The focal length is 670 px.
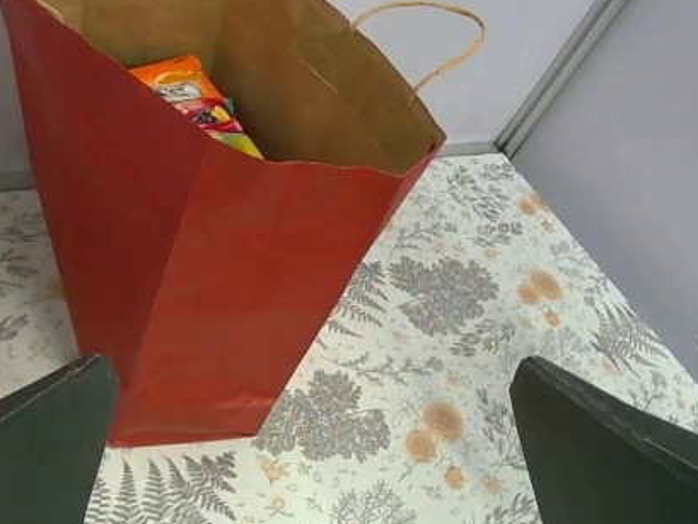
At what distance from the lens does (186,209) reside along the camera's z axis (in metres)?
0.346

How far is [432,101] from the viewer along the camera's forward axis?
2.688 ft

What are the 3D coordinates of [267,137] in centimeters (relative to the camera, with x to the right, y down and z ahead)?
(-7.2, -10.8, 58.2)

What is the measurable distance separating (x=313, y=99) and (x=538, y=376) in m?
0.432

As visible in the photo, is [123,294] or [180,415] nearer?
[123,294]

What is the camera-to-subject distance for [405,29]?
0.703 m

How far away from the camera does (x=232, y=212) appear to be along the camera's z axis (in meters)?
0.356

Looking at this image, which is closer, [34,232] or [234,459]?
[234,459]

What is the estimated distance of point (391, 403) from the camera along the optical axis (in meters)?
0.600

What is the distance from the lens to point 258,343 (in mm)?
441

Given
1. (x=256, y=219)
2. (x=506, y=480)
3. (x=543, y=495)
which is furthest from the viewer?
(x=506, y=480)

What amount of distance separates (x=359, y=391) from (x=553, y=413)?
47.9 cm

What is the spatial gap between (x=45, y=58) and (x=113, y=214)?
4.00 inches

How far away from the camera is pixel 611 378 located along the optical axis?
74.1 centimetres

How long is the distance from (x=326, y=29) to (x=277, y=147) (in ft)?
0.381

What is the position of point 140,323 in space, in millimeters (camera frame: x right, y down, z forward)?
(-129, 38, 405)

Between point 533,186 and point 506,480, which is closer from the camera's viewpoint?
point 506,480

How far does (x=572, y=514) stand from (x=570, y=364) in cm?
64.9

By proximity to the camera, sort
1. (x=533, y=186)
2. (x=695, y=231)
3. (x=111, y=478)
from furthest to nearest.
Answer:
(x=533, y=186) > (x=695, y=231) > (x=111, y=478)

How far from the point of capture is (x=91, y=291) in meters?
0.461

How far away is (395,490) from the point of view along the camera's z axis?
0.541 metres

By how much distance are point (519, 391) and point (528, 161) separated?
0.904m

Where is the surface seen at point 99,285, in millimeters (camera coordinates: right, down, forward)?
(-169, 16, 444)
